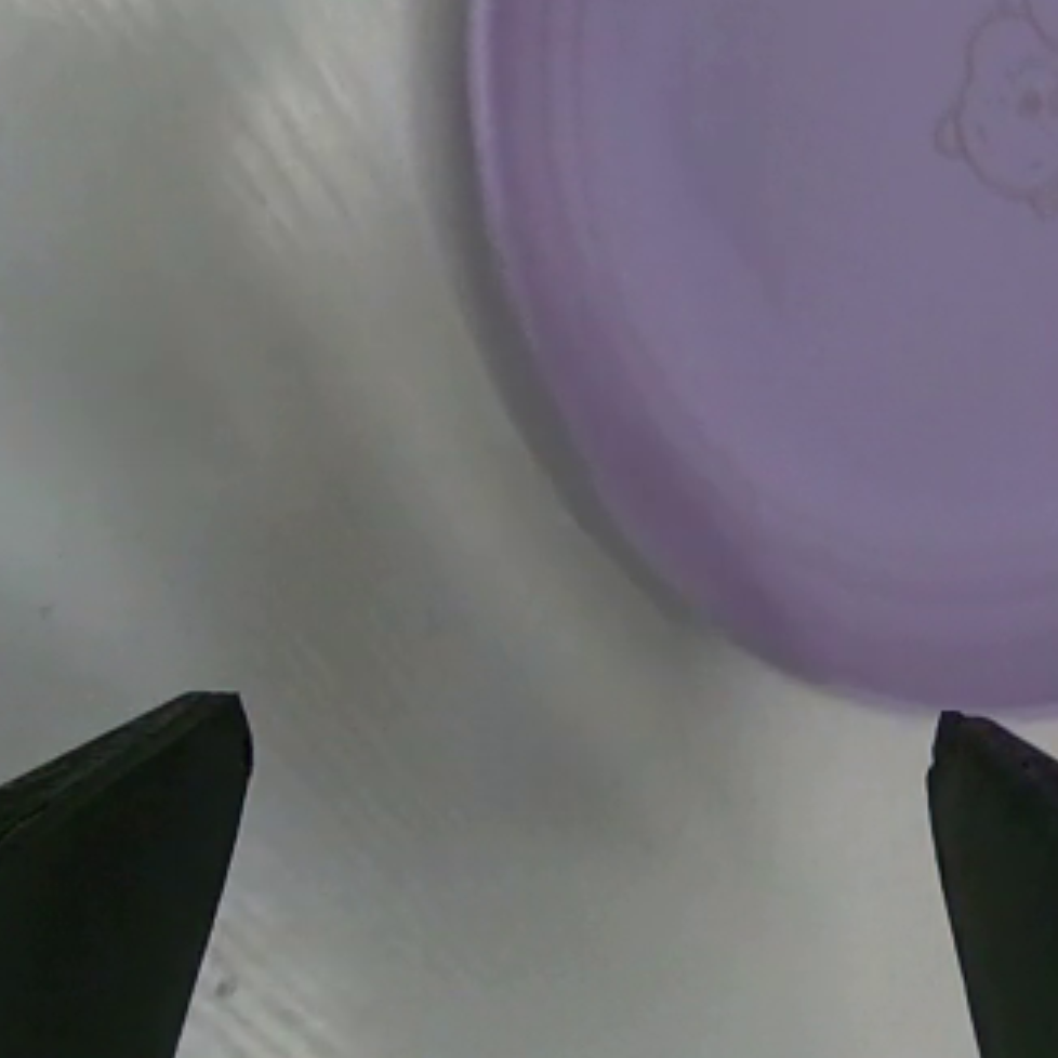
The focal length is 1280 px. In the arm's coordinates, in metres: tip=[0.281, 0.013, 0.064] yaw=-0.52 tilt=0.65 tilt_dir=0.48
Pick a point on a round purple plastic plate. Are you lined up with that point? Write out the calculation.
Round purple plastic plate: at (1053, 222)
Where the gripper would land, going straight down: (459, 589)
Error right in the image ~ 0.102 m
Error up in the image ~ 0.053 m
Image right, in the arm's axes = (cos(yaw), sin(yaw)) = (cos(-0.52), sin(-0.52)) = (0.868, -0.497)
Image up, in the arm's axes = (-sin(yaw), cos(yaw)) = (0.497, 0.868)
Move = error right * image right + error up * image up = 0.102 * (0.868, -0.497) + 0.053 * (0.497, 0.868) = (0.115, -0.005) m
Target = tip + move = (0.281, 0.013) + (0.115, -0.005) = (0.396, 0.008) m
Length of the move = sqrt(0.115**2 + (-0.005)**2) = 0.115 m
Lined up (within 0.02 m)? 0.115 >= 0.02, so no
